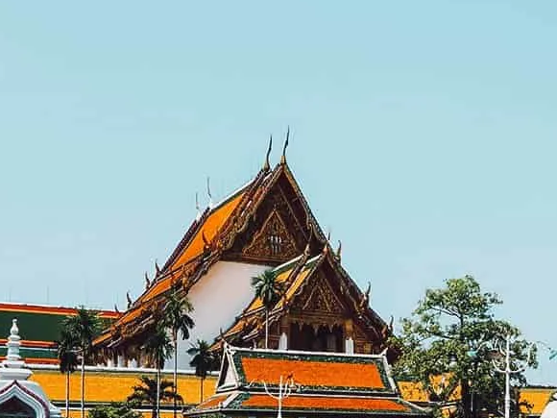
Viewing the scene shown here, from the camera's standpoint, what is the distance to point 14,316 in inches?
2324

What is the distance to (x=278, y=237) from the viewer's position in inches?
2351

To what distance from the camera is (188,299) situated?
57.4 m

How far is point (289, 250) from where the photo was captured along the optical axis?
59799 millimetres

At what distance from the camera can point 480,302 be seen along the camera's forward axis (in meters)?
41.4

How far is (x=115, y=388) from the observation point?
49984 millimetres

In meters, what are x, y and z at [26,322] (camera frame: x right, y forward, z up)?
(-11.94, 59.63, -5.35)

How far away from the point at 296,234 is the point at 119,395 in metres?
14.0

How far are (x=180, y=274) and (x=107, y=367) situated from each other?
7.54m

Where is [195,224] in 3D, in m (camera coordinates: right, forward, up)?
(-4.41, 66.34, -0.81)

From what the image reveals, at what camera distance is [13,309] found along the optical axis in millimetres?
59354

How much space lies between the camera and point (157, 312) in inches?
2190

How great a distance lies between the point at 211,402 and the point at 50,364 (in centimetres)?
1205

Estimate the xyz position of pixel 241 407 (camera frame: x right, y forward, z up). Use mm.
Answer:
(-1224, 41950, -6613)

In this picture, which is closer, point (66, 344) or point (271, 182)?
point (66, 344)

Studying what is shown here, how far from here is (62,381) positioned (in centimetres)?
5015

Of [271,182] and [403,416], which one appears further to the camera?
[271,182]

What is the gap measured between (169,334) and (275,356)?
11.2 meters

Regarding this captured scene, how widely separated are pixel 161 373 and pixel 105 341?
784 cm

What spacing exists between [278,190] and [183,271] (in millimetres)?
5982

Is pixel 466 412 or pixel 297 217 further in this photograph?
pixel 297 217
